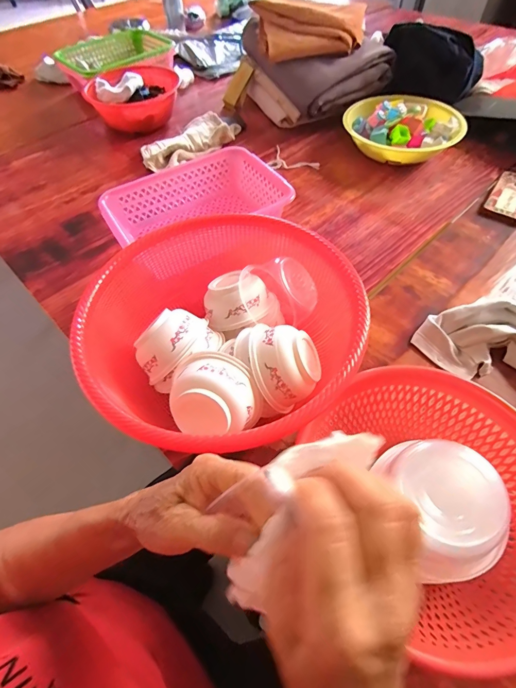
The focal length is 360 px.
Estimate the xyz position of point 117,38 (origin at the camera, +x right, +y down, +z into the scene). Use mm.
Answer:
(-432, -938, 1094)

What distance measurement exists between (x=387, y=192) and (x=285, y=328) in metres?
0.489

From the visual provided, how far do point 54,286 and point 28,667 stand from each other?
1.798ft

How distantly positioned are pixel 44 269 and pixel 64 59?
805 mm

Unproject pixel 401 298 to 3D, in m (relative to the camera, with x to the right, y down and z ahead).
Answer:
(0.236, -0.074, 0.584)

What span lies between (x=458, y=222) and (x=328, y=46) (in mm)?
511

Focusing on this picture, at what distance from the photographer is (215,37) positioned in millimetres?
1201

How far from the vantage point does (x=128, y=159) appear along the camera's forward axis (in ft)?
2.807

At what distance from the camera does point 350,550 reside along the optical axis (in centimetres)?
15.7

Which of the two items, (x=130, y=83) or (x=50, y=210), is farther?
(x=130, y=83)

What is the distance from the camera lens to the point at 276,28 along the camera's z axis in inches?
32.87

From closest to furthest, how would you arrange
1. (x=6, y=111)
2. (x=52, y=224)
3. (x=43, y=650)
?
(x=43, y=650) < (x=52, y=224) < (x=6, y=111)

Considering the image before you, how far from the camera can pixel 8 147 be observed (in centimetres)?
89.6

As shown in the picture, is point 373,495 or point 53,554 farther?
point 53,554

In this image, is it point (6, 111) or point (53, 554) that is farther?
point (6, 111)

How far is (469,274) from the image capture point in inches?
23.88

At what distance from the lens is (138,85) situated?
88.5 cm

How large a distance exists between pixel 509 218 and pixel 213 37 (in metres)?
1.131

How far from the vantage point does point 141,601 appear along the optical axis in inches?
16.83

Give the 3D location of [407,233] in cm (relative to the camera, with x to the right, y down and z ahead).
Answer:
(28.2, -20.9, 67.1)

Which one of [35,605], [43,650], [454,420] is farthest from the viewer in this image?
[454,420]

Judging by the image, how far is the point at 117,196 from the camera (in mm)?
654

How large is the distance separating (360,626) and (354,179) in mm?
798
